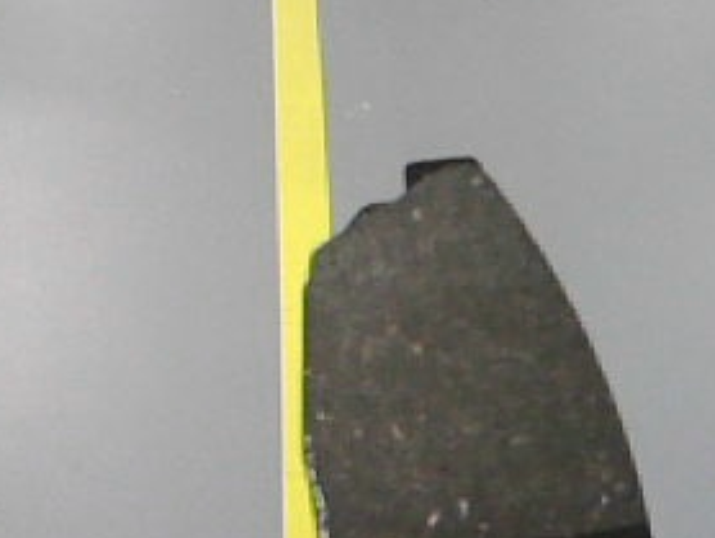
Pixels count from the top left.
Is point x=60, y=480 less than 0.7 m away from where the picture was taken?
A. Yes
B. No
B
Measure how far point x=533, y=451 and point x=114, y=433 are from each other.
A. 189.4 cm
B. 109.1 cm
B
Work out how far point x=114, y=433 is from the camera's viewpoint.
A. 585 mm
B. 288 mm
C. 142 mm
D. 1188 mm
D
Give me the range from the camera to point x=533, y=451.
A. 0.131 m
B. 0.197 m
A
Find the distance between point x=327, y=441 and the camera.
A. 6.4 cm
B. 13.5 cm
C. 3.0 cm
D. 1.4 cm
B
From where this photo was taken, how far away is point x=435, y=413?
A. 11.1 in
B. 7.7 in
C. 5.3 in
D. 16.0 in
C
